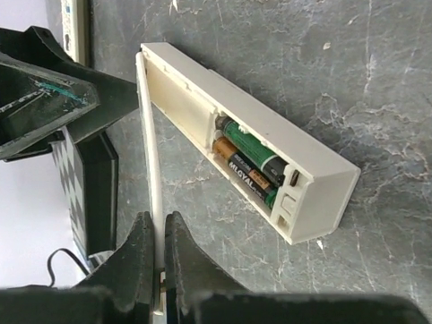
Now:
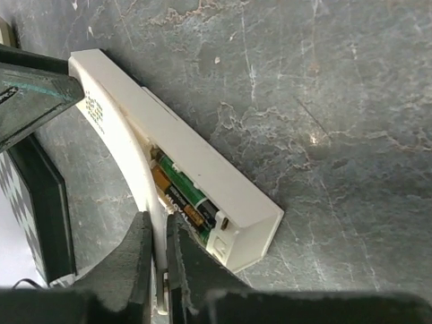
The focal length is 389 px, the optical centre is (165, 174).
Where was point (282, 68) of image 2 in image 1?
[414, 61]
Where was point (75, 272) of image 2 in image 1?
[114, 249]
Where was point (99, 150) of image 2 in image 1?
[162, 131]
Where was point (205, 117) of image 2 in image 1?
[298, 108]
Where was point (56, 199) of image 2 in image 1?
[108, 174]
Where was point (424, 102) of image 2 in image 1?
out of view
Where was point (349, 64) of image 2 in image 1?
out of view
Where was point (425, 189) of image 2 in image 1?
out of view
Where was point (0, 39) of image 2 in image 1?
[74, 7]
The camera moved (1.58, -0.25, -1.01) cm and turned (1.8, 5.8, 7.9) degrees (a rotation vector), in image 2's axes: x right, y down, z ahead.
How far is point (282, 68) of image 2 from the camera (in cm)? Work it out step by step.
In image 1: (414, 61)
Lens distortion: small
Without the rotation = (414, 61) rotated by (-1.8, -5.8, -7.9) degrees = (344, 51)
Disparity in x = 344 - 282 = 62 px
Pixels from centre = 344 - 165 = 179 px
Depth = (focal length * move right - pixels from centre * move ahead) / disparity = (389 * 1.58 - 179 * (-1.01)) / 62 = (614.62 - (-180.79)) / 62 = 795.41 / 62 = 12.8 cm
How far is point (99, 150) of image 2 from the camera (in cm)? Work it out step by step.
In image 1: (162, 131)
Lens distortion: small
Without the rotation = (162, 131) rotated by (-1.8, -5.8, -7.9) degrees = (118, 147)
Disparity in x = 118 - 99 = 19 px
Pixels from centre = 118 - 165 = -47 px
Depth = (focal length * move right - pixels from centre * move ahead) / disparity = (389 * 1.58 - (-47) * (-1.01)) / 19 = (614.62 - 47.47) / 19 = 567.15 / 19 = 29.8 cm
